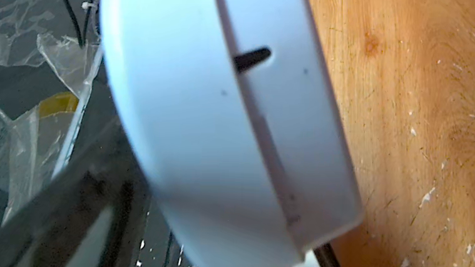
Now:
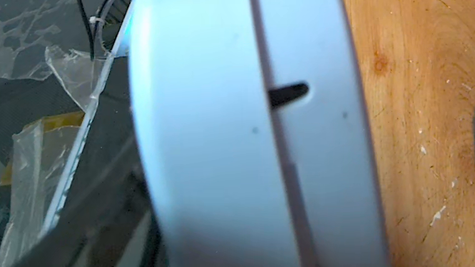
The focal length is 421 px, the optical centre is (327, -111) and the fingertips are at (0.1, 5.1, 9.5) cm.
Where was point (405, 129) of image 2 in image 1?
[395, 110]
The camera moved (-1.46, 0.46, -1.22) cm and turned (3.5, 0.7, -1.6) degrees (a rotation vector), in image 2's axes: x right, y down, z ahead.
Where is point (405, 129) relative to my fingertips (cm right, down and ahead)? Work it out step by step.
In image 1: (395, 110)
Lens distortion: small
With the camera's turn undone = (395, 110) rotated by (-3.5, -0.7, 1.6) degrees = (385, 145)
Parallax in x = 385 − 405 = -20 px
Pixels from centre = 385 − 327 = 58 px
Depth = (focal length × move right − pixels from centre × move ahead) / parallax = (421 × (-1.46) − 58 × (-1.22)) / (-20) = (-614.66 − (-70.76)) / (-20) = -543.9 / (-20) = 27.2 cm
Right of the camera ≈ 5.1 cm
Down from the camera ≈ 14.5 cm
From the fingertips = (right, down, depth) − fingertips = (5.1, 14.5, 27.2) − (0.1, 5.1, 9.5) = (5.0, 9.4, 17.7) cm
If I closed now, would that point be between the fingertips? no
